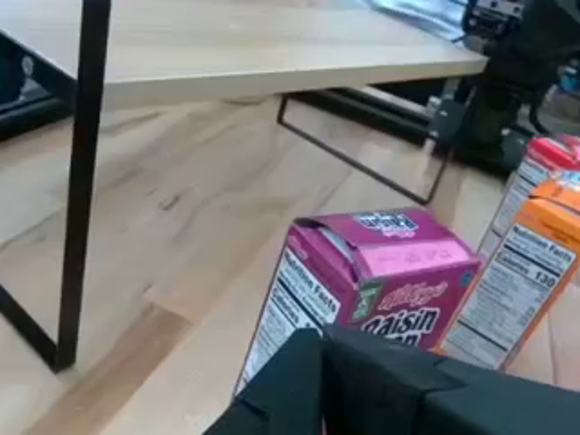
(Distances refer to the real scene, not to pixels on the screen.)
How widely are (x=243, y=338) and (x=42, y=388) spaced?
0.118 m

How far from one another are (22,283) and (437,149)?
55.3 centimetres

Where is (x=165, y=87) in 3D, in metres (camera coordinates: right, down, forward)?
(-0.053, -0.054, 0.249)

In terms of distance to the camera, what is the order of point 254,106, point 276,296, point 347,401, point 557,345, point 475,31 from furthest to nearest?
point 254,106, point 475,31, point 557,345, point 276,296, point 347,401

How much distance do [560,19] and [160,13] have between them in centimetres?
34.8

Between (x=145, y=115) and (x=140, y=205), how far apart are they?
0.622 ft

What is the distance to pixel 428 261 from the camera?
229mm

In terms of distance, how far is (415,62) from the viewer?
1.381 feet

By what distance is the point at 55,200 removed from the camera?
16.61 inches

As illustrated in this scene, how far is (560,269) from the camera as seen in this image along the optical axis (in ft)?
0.953

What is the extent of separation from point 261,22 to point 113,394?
25.0 centimetres

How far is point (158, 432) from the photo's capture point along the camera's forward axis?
27.1 centimetres

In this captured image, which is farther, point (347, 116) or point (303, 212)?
point (347, 116)

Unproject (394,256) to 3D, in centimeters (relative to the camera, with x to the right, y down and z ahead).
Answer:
(3.9, 1.5, 22.2)

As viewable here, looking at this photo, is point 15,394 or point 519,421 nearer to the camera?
point 519,421

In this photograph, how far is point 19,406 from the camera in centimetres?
26.1

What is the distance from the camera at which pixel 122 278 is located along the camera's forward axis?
363 millimetres

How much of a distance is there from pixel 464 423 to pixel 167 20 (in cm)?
31.4

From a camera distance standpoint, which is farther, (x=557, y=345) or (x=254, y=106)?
(x=254, y=106)

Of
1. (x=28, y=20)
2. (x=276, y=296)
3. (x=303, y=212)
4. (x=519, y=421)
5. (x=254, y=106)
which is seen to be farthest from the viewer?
(x=254, y=106)

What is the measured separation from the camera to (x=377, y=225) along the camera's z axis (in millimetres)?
235

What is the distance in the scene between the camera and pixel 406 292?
22.5 centimetres

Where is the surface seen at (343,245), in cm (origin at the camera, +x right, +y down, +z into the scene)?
(1.9, 1.1, 21.8)
